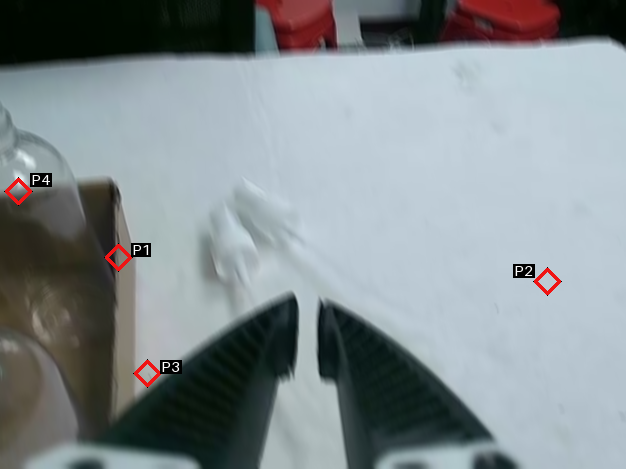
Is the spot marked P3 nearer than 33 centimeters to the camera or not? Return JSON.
{"value": true}
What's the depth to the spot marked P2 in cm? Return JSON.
{"value_cm": 30.3}
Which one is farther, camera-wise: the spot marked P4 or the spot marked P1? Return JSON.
{"value": "spot marked P1"}
